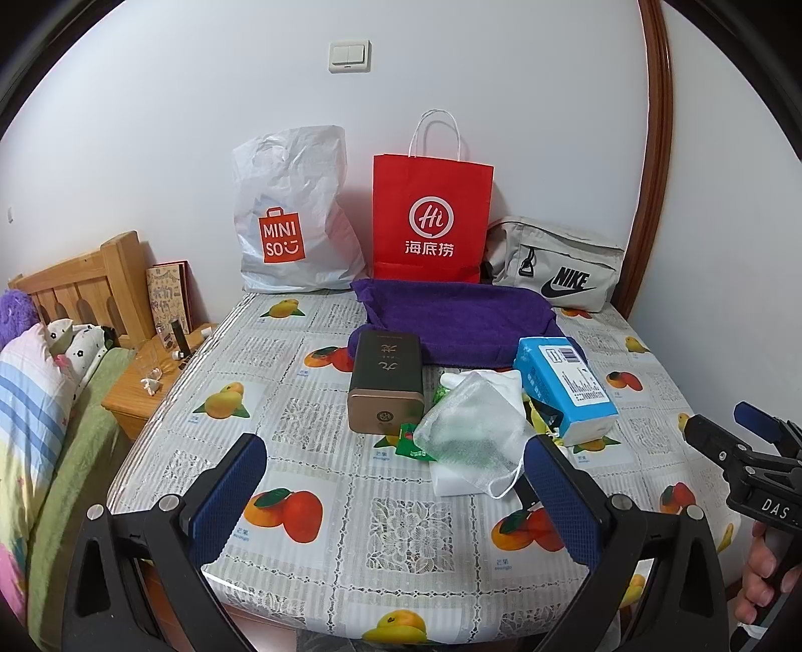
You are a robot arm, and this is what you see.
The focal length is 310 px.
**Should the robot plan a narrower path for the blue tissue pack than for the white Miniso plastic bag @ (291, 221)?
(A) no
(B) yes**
B

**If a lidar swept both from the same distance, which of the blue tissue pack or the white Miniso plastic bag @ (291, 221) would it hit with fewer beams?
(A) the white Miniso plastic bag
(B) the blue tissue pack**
B

